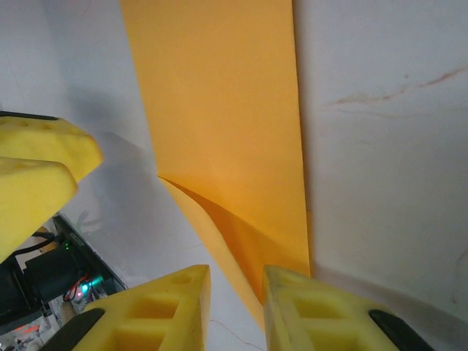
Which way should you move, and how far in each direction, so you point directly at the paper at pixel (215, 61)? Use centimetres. 0.8 left, then 6.2 up
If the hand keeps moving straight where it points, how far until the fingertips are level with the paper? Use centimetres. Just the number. 4.5
